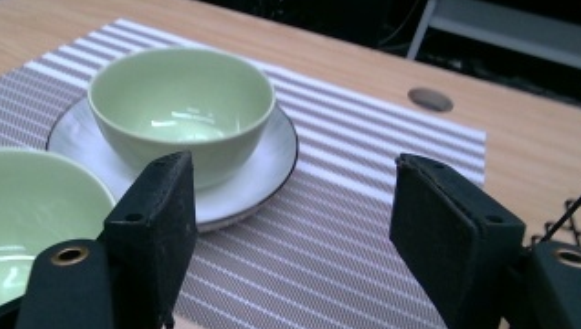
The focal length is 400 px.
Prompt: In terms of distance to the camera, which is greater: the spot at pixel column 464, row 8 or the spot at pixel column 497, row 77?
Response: the spot at pixel column 497, row 77

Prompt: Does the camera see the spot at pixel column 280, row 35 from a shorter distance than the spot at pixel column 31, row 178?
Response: nope

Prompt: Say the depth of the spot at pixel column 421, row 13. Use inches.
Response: about 74.7 inches

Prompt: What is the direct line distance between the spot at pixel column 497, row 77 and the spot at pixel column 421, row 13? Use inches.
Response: about 19.5 inches

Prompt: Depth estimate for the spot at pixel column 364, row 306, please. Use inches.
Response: about 9.6 inches

